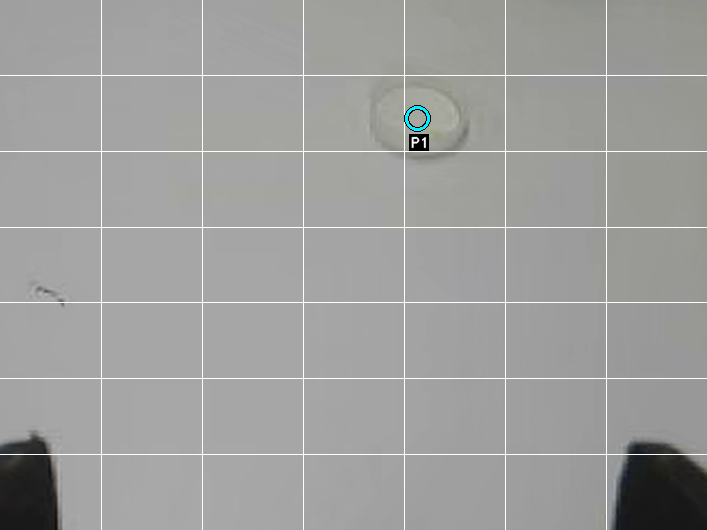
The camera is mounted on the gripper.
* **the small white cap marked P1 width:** 4.0cm
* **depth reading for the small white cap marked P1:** 44.0cm
